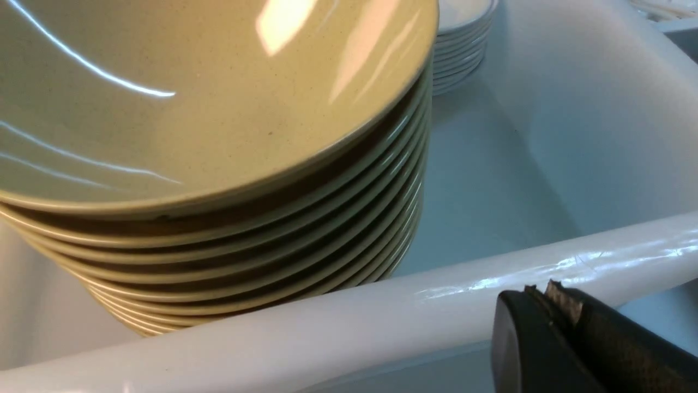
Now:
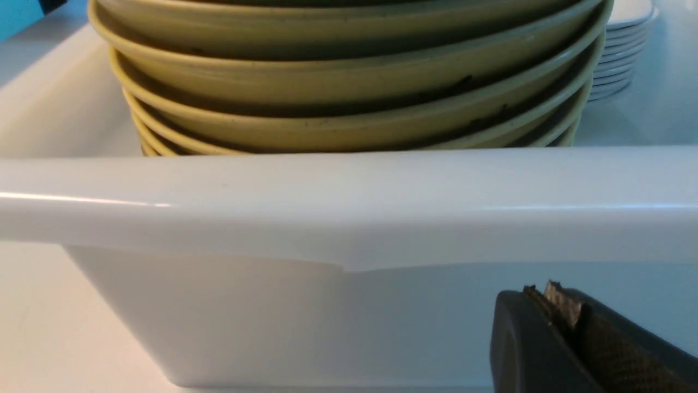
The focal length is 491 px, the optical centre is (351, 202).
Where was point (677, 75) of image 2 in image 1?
[517, 55]
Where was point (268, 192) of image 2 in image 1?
[202, 371]
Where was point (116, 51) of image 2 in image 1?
[43, 241]
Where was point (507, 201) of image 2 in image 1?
[359, 347]
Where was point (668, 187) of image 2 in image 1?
[454, 315]
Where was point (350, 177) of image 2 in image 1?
[256, 344]
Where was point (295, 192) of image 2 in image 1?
[221, 367]
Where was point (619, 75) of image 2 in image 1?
[471, 60]
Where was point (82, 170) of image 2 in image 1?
[61, 376]
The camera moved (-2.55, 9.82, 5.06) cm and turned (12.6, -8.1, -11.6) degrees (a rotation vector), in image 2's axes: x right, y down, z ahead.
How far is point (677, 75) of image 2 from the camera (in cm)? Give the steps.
Match in image 1: (517, 55)
Lens distortion: small
Without the rotation = (517, 55) rotated by (-12.6, 8.1, 11.6) degrees = (608, 205)
Disparity in y = 205 - 75 = 130 px
Pixels from centre = 205 - 202 = 3 px
Depth = (focal length · move down - pixels from centre · move ahead) / disparity = (491 · 9.82 - 3 · 5.06) / 130 = (4821.62 - 15.18) / 130 = 4806.44 / 130 = 37.0 cm
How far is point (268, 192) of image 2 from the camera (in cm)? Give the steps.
Match in image 1: (202, 371)
Lens distortion: small
Without the rotation = (202, 371) rotated by (-12.6, 8.1, 11.6) degrees = (221, 463)
Disparity in y = 463 - 192 = 271 px
Pixels from centre = 463 - 202 = 261 px
Depth = (focal length · move down - pixels from centre · move ahead) / disparity = (491 · 9.82 - 261 · 5.06) / 271 = (4821.62 - 1320.66) / 271 = 3500.96 / 271 = 12.9 cm
